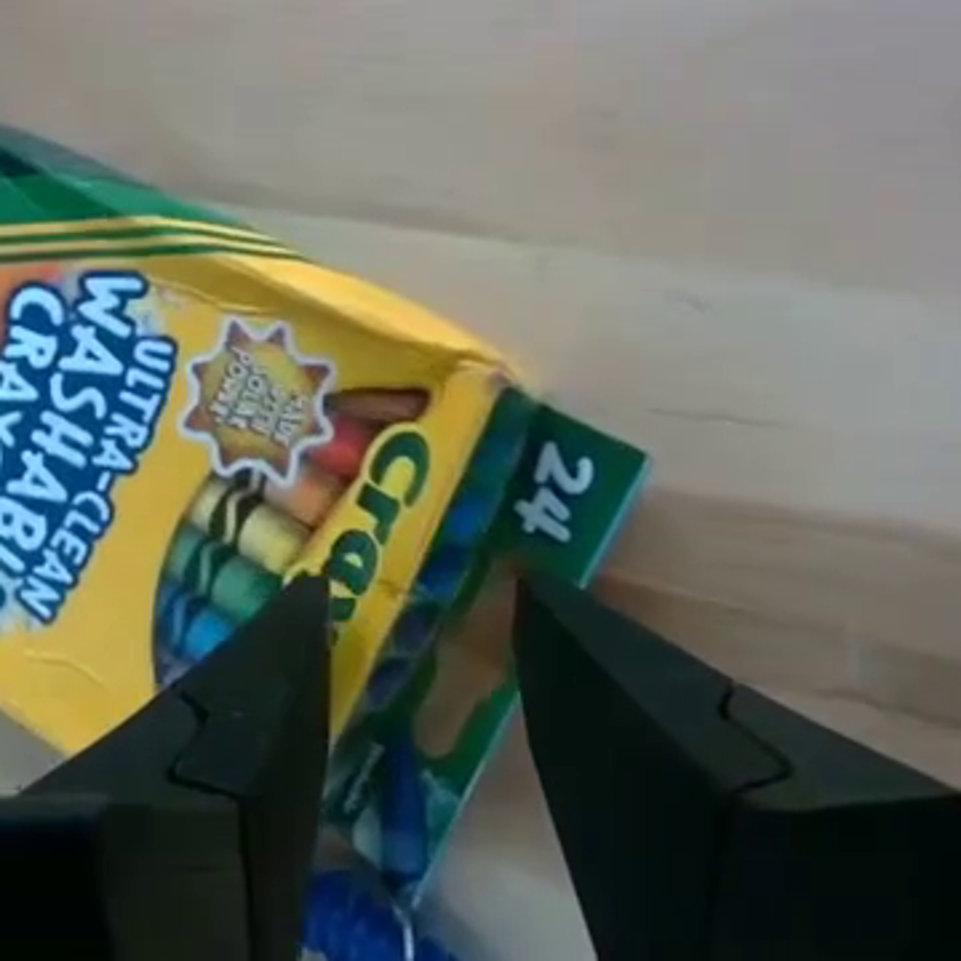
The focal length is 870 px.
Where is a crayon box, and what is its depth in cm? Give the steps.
Position in the image: (164, 457)
Edges: (59, 750), (301, 256)
Span in the image = √((301 - 59)² + (750 - 256)²) = 550 px
Physical span ≈ 7.3 cm
Depth = focal length · physical span / span in the image = 870 · 7.3 / 550 = 11.5 cm
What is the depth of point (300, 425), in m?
0.107
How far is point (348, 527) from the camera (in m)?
0.104
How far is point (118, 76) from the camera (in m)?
0.150
